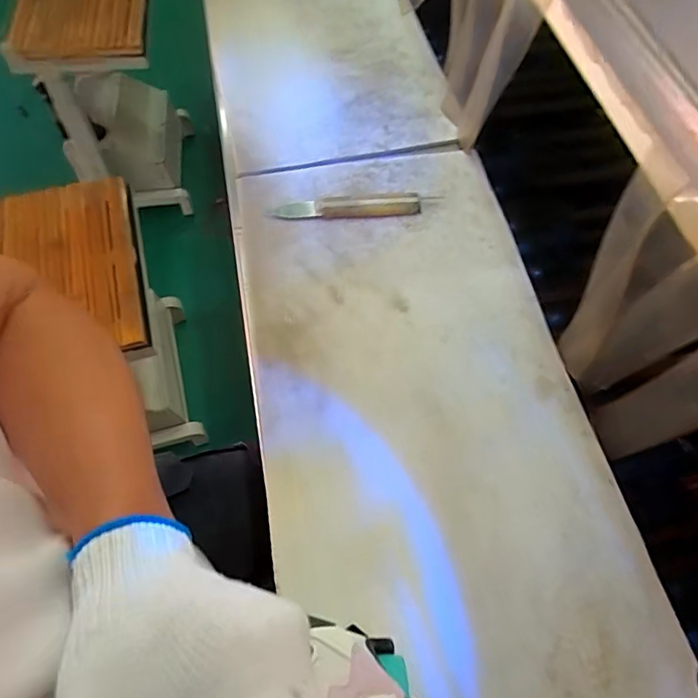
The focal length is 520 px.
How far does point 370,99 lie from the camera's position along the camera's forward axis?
70.2 cm

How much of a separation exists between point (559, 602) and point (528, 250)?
41.5 centimetres

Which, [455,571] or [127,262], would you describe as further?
[127,262]

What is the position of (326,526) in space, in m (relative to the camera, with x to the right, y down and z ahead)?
(-0.020, 0.153, 0.443)

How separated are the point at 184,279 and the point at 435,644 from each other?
163.4 centimetres

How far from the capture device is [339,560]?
43.4 centimetres

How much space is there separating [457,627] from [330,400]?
8.53 inches

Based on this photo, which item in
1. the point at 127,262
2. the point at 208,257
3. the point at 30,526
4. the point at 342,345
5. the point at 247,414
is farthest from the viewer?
the point at 208,257

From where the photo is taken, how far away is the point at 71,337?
0.316 meters

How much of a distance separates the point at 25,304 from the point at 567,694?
464 mm

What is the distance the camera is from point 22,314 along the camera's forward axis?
323mm

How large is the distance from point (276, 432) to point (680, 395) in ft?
1.079

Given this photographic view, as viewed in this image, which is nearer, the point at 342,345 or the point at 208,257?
the point at 342,345

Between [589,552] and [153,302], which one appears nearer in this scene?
[589,552]

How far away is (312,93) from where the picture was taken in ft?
2.263

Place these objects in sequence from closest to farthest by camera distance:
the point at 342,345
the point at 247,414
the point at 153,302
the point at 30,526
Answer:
the point at 30,526 → the point at 342,345 → the point at 153,302 → the point at 247,414

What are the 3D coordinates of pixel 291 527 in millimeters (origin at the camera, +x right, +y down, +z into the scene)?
(-49, 153, 442)

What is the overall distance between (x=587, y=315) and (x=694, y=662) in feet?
0.928

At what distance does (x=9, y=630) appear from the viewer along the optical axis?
0.218 meters

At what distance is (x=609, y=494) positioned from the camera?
1.482 feet

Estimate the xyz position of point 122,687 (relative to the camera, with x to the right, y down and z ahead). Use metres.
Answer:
(-0.087, 0.130, 0.199)

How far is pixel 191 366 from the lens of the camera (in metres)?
1.421

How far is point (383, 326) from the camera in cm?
52.2
